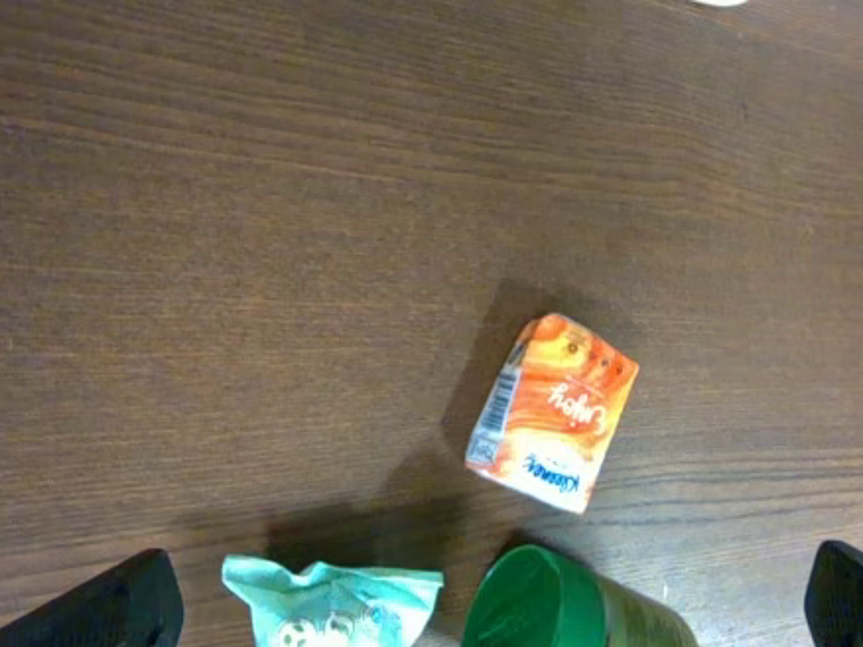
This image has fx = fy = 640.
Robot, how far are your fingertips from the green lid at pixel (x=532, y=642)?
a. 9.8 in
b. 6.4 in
b.
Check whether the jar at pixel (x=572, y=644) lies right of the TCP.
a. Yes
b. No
a.
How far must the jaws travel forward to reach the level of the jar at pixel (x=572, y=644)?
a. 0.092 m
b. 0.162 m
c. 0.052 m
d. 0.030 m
a.
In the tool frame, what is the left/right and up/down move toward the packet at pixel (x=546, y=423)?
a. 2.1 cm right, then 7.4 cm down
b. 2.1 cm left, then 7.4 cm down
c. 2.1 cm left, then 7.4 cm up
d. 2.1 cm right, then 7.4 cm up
a.
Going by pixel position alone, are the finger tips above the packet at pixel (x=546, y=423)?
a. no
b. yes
a.
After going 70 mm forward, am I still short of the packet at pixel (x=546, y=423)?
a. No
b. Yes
b.
